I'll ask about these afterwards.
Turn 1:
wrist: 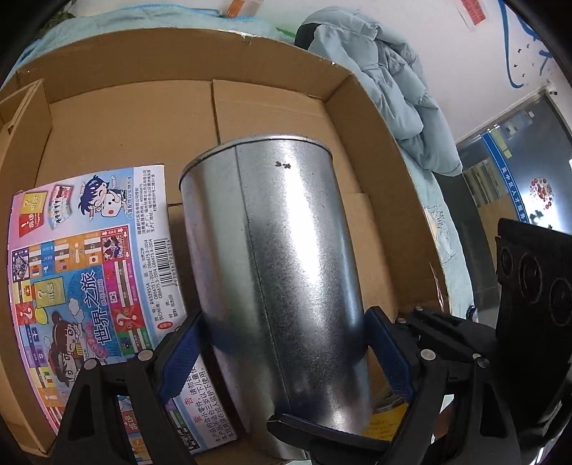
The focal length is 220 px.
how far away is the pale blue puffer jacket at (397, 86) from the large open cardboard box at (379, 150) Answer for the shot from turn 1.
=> ~23.3cm.
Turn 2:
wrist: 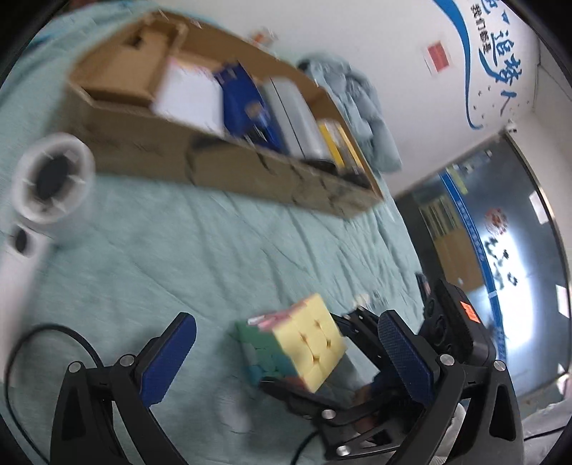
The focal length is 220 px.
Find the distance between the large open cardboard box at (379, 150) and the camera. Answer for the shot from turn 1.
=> ~23.3cm.
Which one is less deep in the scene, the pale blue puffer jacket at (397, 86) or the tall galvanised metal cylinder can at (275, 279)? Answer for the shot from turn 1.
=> The tall galvanised metal cylinder can.
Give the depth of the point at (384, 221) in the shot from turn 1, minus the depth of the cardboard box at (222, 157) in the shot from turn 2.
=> 7.7cm.
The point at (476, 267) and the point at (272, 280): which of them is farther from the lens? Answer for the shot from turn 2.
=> The point at (476, 267).
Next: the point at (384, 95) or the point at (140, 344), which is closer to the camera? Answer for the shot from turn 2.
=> The point at (140, 344).
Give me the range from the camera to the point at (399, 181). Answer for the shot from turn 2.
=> ~211.3cm.
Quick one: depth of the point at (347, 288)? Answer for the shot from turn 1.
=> ~9.5cm.
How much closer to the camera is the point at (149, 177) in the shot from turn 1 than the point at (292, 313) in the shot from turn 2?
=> 3.0cm.
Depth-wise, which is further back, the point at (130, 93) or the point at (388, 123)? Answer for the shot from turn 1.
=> The point at (388, 123).
